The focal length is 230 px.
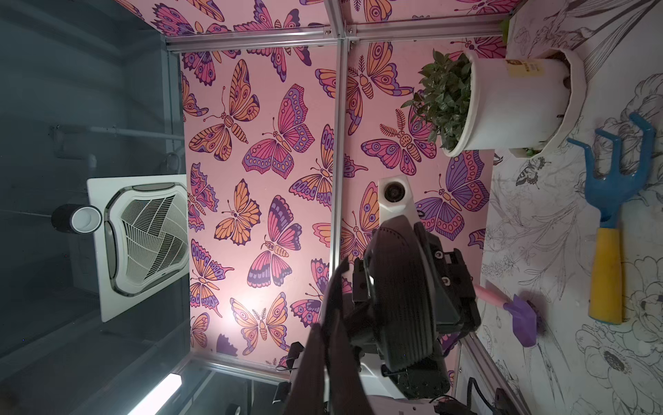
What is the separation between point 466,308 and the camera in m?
0.187

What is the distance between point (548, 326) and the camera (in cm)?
36.9

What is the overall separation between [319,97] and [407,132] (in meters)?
0.271

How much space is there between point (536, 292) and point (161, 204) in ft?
8.119

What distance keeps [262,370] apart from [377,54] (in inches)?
40.82

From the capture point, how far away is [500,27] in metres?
0.552

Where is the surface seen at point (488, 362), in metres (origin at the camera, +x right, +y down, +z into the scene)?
(0.376, 0.342, 0.536)

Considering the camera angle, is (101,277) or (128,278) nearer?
(101,277)

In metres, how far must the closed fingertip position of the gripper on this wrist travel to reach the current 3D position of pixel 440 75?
0.432

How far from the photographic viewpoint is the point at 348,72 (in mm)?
662

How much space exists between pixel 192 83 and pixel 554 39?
2.977ft

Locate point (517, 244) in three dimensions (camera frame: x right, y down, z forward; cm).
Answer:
(37.5, 7.5, 45.4)

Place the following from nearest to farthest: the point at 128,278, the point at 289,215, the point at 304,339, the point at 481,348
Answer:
1. the point at 481,348
2. the point at 289,215
3. the point at 304,339
4. the point at 128,278

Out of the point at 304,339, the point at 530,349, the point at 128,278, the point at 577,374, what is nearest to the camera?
the point at 577,374

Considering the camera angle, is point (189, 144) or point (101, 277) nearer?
point (189, 144)

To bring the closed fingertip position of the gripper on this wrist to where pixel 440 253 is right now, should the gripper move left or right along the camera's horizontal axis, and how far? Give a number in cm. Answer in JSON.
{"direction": "right", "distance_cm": 10.8}

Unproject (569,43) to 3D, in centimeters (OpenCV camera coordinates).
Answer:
(37.2, -22.7, 35.4)

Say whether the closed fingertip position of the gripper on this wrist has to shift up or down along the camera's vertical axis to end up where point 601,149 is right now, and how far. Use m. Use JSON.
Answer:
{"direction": "up", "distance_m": 0.115}

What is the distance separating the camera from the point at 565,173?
1.154ft

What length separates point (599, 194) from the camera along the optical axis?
0.288m

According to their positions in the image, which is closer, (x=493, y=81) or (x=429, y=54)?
(x=493, y=81)

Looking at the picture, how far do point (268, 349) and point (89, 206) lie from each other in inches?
61.06

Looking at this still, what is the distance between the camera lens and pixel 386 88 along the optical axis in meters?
0.649

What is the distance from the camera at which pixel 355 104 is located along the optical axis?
0.670m

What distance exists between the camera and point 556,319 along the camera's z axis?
1.157 ft

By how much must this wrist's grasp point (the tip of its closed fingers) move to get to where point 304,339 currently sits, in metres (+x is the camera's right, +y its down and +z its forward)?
(-0.076, 0.391, 0.716)

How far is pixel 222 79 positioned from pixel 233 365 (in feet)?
3.059
